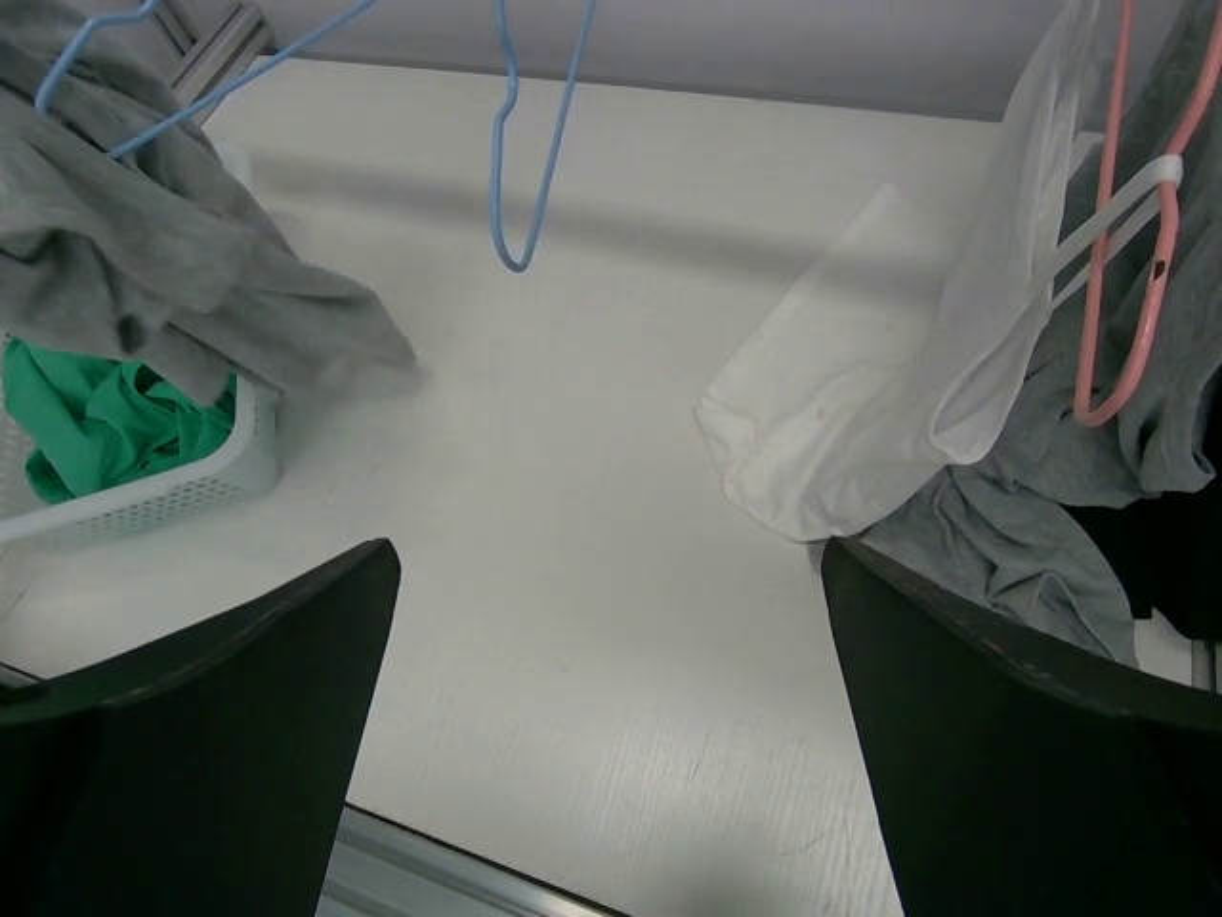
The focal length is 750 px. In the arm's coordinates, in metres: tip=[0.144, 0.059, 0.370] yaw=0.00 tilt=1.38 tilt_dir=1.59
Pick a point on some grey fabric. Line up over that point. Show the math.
Grey fabric: pixel (155, 243)
Going straight down, the gripper lands at: (689, 766)
Offset right in the image ≈ -0.233 m
Offset up in the image ≈ 0.209 m
Image right, in the arm's axes = (cos(yaw), sin(yaw)) = (cos(0.00), sin(0.00)) = (1.000, 0.000)
Image up, in the arm's axes = (-sin(yaw), cos(yaw)) = (0.000, 1.000)
Move = offset right × image right + offset up × image up = -0.233 × (1.000, 0.000) + 0.209 × (0.000, 1.000) = (-0.233, 0.209) m
New position = tip + move = (0.144, 0.059) + (-0.233, 0.209) = (-0.089, 0.268) m
Length of the move = √((-0.233)² + 0.209²) = 0.313 m
Already lined up (within 0.02 m)? 0.313 ≥ 0.02, so no
